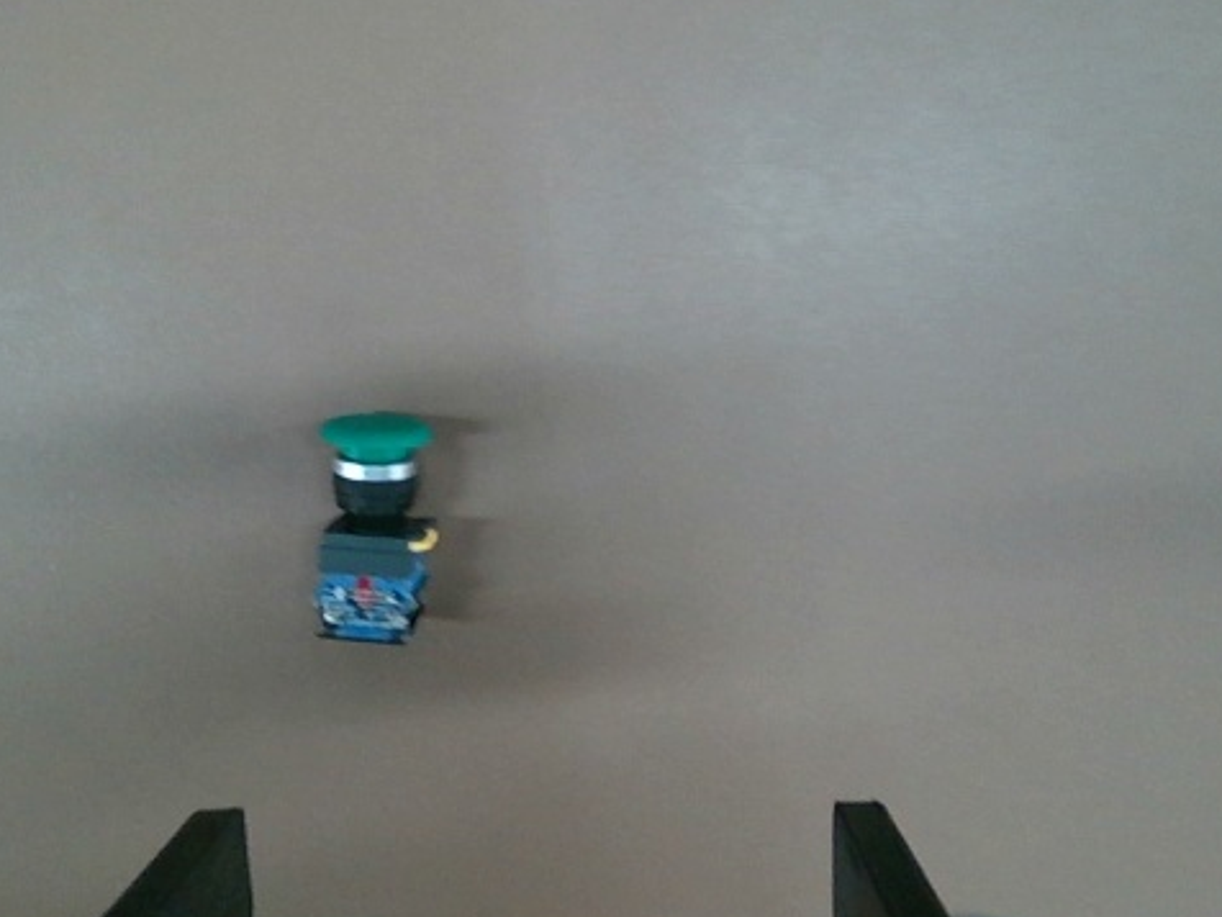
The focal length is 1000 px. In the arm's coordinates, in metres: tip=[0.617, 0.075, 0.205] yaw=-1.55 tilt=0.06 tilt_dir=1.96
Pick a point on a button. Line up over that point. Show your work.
Button: at (378, 535)
Going straight down, the gripper lands at: (604, 543)
Gap right in the picture ≈ -0.078 m
Gap up in the picture ≈ 0.009 m
Picture right, in the arm's axes = (cos(yaw), sin(yaw)) = (cos(-1.55), sin(-1.55)) = (0.021, -1.000)
Picture up, in the arm's axes = (-sin(yaw), cos(yaw)) = (1.000, 0.021)
Move = gap right * picture right + gap up * picture up = -0.078 * (0.021, -1.000) + 0.009 * (1.000, 0.021) = (0.007, 0.078) m
Target = tip + move = (0.617, 0.075) + (0.007, 0.078) = (0.624, 0.153) m
Distance to move = sqrt(0.007^2 + 0.078^2) = 0.078 m
Lined up before the move (within 0.02 m)? 0.078 >= 0.02, so no
